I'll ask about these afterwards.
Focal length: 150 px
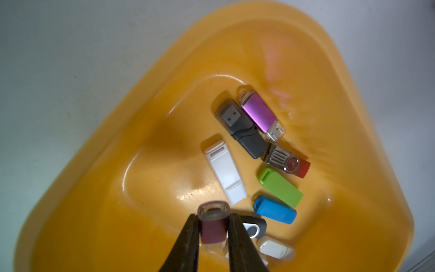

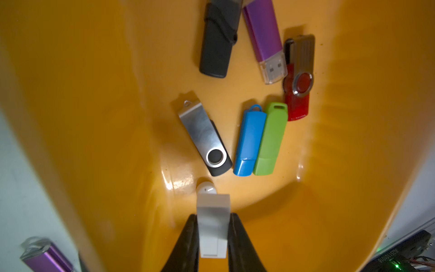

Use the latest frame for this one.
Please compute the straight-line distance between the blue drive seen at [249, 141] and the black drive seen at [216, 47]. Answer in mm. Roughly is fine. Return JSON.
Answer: {"value_mm": 66}
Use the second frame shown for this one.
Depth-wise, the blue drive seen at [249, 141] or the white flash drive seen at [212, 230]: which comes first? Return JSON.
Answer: {"value": "white flash drive"}
